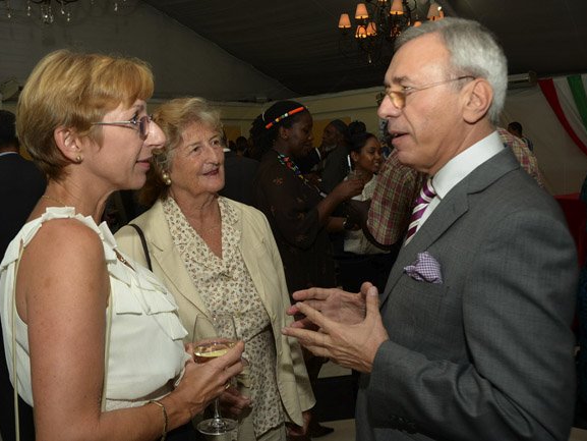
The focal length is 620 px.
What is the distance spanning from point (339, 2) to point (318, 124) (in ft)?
10.9

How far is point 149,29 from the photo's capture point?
12136 millimetres

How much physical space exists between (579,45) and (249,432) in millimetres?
10465

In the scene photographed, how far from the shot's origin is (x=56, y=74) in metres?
1.39

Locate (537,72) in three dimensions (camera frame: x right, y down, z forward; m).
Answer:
(4.62, -2.79, 11.79)

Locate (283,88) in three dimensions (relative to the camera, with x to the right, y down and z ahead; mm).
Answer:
(-247, -3208, 15077)

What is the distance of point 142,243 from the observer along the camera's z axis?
2.26 metres

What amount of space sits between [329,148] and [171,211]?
452 centimetres

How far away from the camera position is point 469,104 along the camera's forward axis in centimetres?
145

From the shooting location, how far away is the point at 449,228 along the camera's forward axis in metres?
1.38

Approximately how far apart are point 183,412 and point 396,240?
6.14 ft

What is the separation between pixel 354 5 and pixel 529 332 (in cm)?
1018

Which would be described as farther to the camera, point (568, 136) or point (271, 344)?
point (568, 136)

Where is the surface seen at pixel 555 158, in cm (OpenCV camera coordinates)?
(487, -115, 1158)

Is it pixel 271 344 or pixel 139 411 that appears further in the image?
pixel 271 344

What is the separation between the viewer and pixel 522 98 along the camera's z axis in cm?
1163

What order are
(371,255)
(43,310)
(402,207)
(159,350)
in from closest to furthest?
(43,310)
(159,350)
(402,207)
(371,255)

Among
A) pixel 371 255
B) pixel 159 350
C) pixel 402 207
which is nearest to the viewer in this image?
pixel 159 350

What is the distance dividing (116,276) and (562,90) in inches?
444

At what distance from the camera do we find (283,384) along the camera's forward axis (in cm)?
233

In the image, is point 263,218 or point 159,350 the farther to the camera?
point 263,218

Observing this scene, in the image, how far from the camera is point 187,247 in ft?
7.62

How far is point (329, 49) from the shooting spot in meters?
12.7
